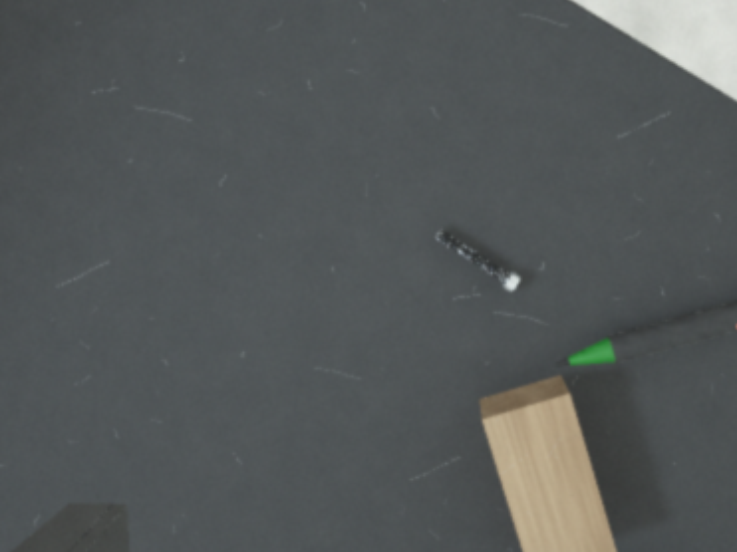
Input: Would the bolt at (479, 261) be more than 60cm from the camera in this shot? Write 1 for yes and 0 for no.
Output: 0
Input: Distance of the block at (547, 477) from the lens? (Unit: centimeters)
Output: 36.7cm
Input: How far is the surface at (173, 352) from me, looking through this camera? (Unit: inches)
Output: 15.9in
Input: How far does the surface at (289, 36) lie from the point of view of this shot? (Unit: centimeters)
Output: 37.3cm
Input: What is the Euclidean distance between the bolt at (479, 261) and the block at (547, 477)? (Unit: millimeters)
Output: 104mm
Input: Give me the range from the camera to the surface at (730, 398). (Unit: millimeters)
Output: 382mm
